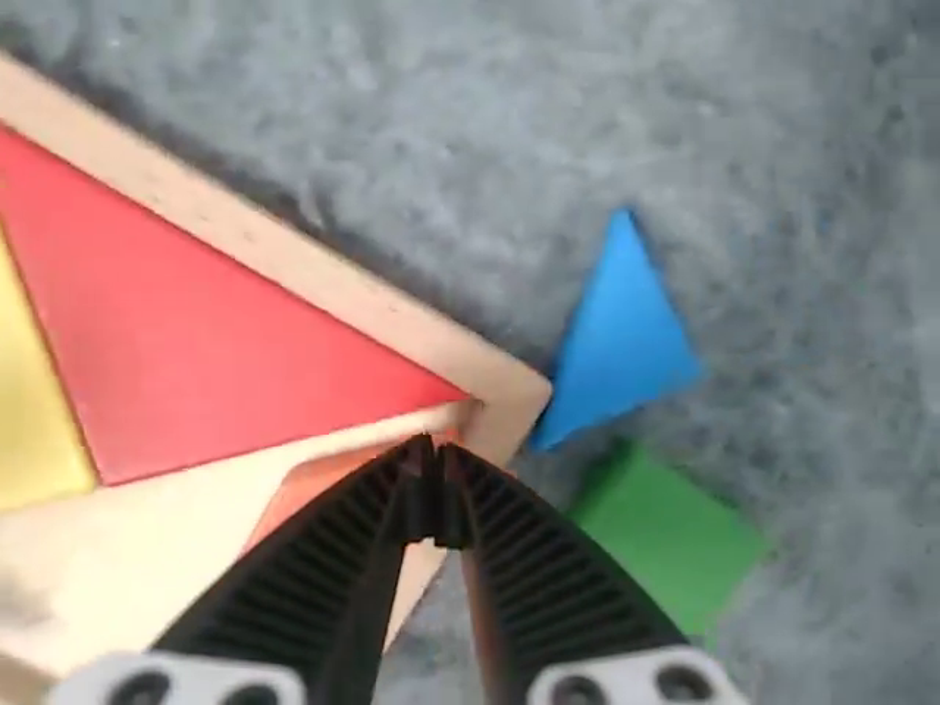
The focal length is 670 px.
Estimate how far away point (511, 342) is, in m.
0.13
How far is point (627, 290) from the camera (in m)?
0.12
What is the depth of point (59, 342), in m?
0.12
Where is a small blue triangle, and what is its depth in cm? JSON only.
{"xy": [627, 353], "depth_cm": 12.2}
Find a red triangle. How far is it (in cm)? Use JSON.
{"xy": [191, 360], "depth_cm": 11.9}
